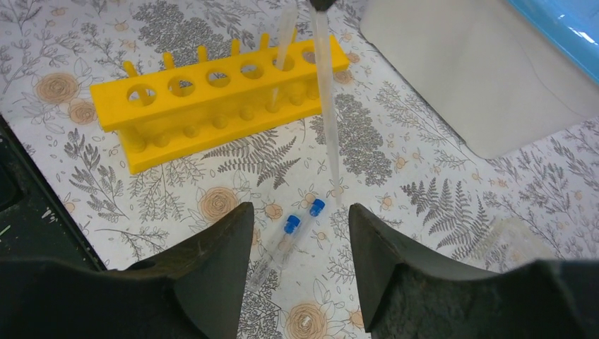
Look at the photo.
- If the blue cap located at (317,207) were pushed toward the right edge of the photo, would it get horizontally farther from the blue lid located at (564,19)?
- no
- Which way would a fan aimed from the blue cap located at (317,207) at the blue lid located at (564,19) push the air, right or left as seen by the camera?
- right
